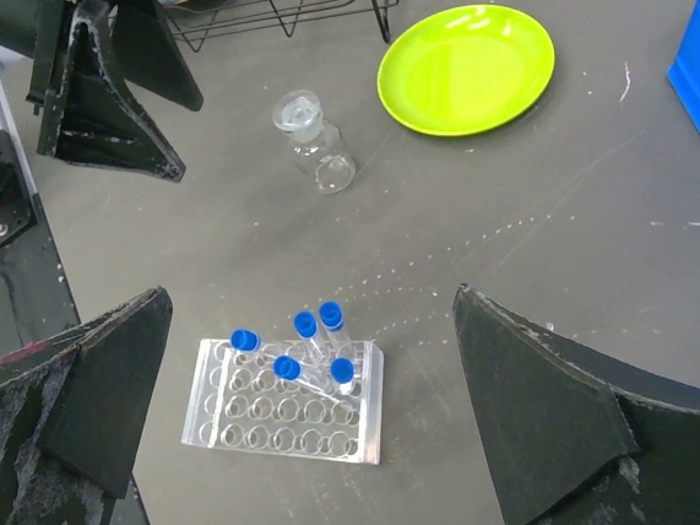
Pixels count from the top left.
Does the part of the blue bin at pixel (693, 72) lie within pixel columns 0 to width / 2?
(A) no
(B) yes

A

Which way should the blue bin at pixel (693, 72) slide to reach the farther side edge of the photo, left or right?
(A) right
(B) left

B

